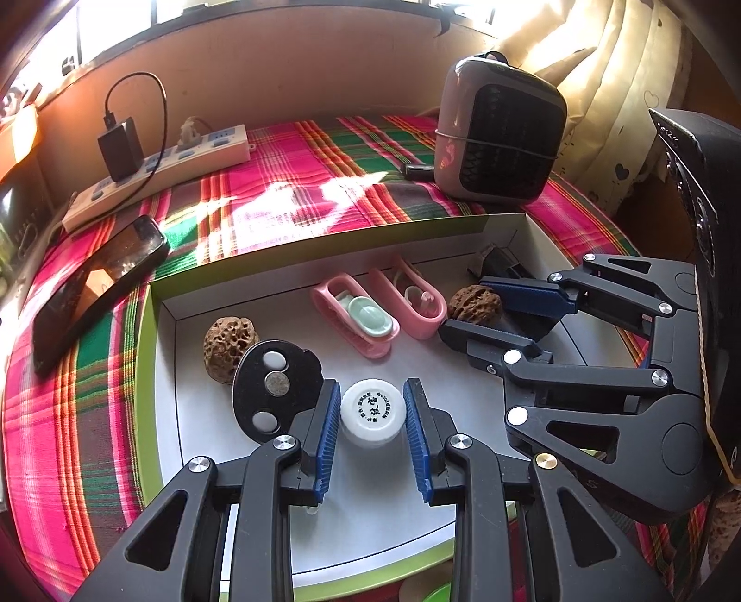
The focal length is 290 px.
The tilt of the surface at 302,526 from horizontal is 0 degrees.
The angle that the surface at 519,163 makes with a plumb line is 5 degrees.
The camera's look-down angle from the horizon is 52 degrees.
